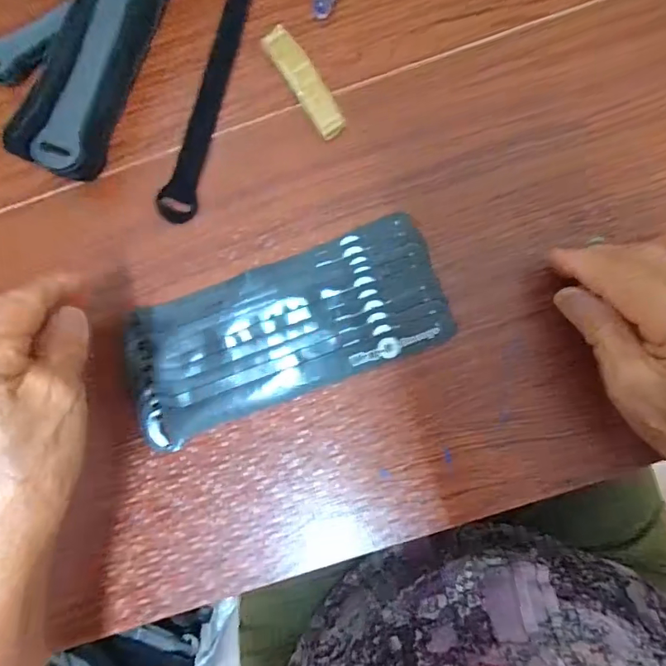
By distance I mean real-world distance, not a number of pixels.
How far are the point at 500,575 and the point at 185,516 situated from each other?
0.198m

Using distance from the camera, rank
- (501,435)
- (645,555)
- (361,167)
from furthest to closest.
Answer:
1. (645,555)
2. (361,167)
3. (501,435)

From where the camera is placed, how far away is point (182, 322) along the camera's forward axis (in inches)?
11.67

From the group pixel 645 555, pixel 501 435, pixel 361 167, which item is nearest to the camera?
pixel 501 435

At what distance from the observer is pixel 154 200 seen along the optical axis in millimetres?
310

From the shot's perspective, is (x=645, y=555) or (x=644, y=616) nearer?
(x=644, y=616)

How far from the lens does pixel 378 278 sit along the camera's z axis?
287 millimetres

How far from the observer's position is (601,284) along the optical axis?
0.747 ft

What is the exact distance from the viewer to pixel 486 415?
0.278m

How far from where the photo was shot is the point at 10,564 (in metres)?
0.192

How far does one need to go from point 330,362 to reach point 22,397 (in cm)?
16.1

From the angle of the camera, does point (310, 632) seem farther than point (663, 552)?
No

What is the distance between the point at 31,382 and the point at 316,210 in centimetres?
19.1

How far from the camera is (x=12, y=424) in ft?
0.636

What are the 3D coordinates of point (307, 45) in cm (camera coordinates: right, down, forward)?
(-1.7, -19.9, 31.9)

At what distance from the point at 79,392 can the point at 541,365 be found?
25.0 cm

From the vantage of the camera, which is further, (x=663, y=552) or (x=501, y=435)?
(x=663, y=552)

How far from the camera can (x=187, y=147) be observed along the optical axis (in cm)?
31.4

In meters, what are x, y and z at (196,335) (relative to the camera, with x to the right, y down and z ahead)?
(-0.087, 0.002, 0.295)

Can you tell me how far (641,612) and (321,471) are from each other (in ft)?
0.754

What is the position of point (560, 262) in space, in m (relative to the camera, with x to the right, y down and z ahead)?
(0.122, -0.038, 0.248)

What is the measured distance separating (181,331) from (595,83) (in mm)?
314

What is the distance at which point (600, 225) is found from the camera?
29.5 centimetres
